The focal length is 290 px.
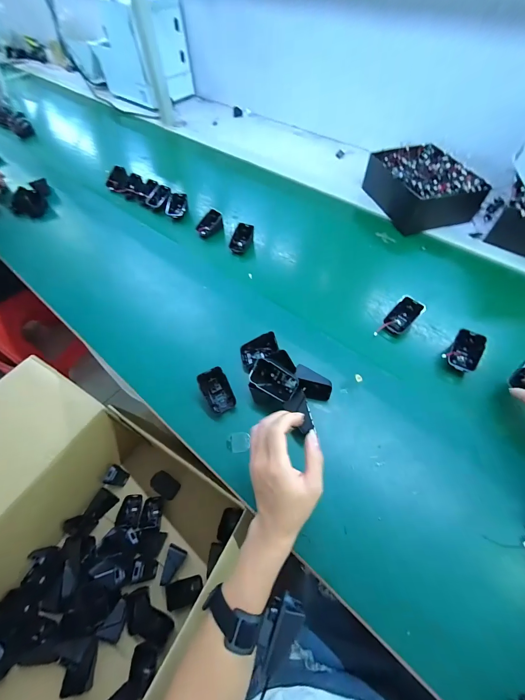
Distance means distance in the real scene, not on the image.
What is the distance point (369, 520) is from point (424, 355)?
0.285m

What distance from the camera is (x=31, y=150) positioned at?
108.2 cm

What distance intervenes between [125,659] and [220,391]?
0.560 meters

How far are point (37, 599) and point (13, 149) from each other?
1.376 meters

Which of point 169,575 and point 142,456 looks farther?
point 142,456

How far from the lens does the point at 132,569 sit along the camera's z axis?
56.7 centimetres

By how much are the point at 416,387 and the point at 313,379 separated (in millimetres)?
182

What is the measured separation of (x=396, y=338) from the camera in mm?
525

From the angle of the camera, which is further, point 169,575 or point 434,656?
point 169,575

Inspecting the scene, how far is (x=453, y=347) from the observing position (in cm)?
49.4

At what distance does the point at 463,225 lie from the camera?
2.336 ft

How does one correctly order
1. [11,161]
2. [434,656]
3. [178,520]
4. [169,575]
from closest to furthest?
[434,656]
[169,575]
[178,520]
[11,161]

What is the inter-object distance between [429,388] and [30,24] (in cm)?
255.0

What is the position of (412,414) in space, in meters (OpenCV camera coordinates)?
(0.236, 0.101, 0.450)

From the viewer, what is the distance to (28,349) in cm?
110.9

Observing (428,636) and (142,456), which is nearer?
(428,636)

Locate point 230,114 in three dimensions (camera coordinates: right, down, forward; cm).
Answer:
(-12.3, -90.1, 109.3)

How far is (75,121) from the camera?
6.732 feet

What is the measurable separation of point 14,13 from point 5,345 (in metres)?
1.797

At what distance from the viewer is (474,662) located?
1.027ft

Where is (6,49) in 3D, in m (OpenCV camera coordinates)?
(-1.331, -1.560, 1.487)

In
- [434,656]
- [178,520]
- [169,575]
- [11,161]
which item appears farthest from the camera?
[11,161]

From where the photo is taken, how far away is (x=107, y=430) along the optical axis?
600 mm
